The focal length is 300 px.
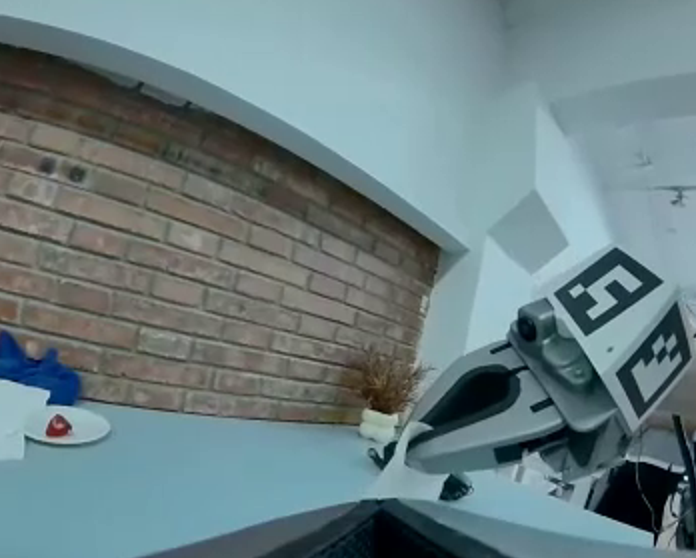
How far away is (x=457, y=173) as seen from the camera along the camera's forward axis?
1015 millimetres

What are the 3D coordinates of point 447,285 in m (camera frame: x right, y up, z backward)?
(0.351, -0.014, -1.051)

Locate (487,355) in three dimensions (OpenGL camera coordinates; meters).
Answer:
(0.105, -0.054, -0.207)

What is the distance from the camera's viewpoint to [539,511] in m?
0.406

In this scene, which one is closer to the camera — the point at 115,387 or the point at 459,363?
the point at 459,363

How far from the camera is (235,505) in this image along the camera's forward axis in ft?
0.983

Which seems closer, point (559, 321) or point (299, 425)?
point (559, 321)

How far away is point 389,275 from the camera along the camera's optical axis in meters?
0.986

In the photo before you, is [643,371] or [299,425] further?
[299,425]

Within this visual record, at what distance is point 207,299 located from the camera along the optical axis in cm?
66.7

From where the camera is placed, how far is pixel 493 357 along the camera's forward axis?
0.661 ft

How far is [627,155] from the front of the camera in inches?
77.56

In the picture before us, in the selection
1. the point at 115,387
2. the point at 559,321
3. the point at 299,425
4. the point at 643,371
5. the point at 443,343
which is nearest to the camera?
the point at 643,371

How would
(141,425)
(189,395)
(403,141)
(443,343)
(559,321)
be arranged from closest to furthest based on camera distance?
1. (559,321)
2. (141,425)
3. (189,395)
4. (403,141)
5. (443,343)

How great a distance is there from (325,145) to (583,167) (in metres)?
2.404

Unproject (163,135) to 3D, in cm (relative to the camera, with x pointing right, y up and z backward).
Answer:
(-41.4, 34.1, -63.5)

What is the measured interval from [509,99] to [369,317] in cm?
107.3

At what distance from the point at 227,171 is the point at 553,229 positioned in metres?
1.091

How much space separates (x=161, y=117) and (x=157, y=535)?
0.789m

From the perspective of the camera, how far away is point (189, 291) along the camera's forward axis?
646 millimetres

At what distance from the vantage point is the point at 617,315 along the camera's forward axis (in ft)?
0.409

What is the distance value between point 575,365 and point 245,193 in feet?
2.471

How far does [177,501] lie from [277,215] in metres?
0.658
